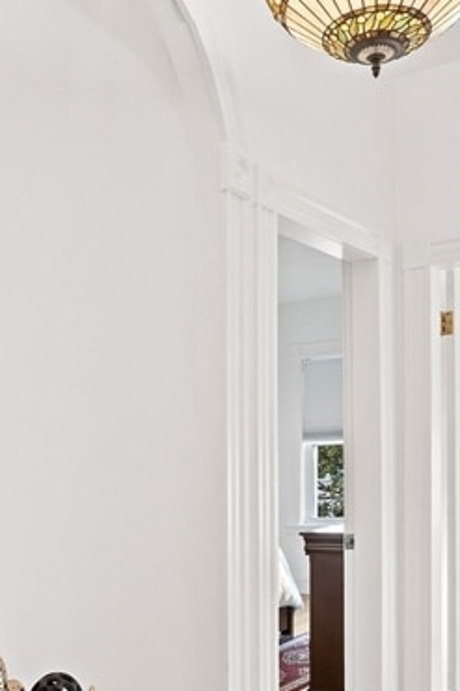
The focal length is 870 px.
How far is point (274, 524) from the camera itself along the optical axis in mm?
2674

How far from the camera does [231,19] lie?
2.67 metres

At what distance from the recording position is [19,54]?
246 centimetres

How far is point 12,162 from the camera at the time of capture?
7.94 feet

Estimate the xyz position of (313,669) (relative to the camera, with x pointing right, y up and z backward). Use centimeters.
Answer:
(40, -157, -414)

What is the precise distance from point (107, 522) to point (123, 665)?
413 millimetres

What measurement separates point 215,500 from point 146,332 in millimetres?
529

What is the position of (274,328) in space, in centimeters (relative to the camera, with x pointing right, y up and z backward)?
(14, 5, -275)

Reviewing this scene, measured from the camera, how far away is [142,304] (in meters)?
2.57

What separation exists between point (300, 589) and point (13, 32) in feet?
21.2

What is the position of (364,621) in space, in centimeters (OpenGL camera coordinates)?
(53, -109, -340)

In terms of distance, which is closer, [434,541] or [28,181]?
[28,181]

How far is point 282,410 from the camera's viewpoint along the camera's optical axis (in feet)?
26.8

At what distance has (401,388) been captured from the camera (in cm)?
360

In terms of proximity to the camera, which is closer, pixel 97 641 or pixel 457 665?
pixel 97 641

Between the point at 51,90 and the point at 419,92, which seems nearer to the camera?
the point at 51,90

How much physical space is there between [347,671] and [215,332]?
1.70m

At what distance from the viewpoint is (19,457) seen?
7.76 feet

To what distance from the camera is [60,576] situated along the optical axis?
242 centimetres

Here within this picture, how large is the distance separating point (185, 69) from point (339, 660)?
281 centimetres

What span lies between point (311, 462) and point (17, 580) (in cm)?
594
